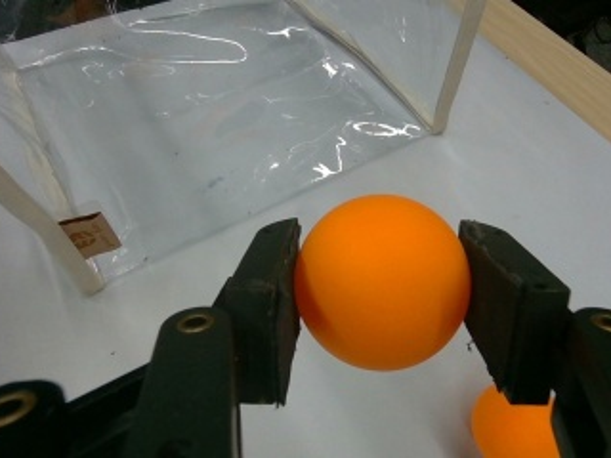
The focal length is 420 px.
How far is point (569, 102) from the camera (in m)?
0.35
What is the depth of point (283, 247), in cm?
8.0
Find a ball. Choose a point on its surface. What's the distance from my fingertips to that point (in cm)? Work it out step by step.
Where the fingertips would meet: at (377, 252), depth: about 11.2 cm
Ball: at (382, 279), depth: about 6.8 cm
Ahead = object depth - fingertip depth = 6.8 - 11.2 = -4.4 cm
Right of the fingertips: about -0.3 cm
Down from the fingertips: about 0.2 cm
Distance = sqrt(ahead^2 + right^2 + down^2) = sqrt((-4.4)^2 + (-0.3)^2 + 0.2^2) = 4.4 cm
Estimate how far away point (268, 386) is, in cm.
6.9
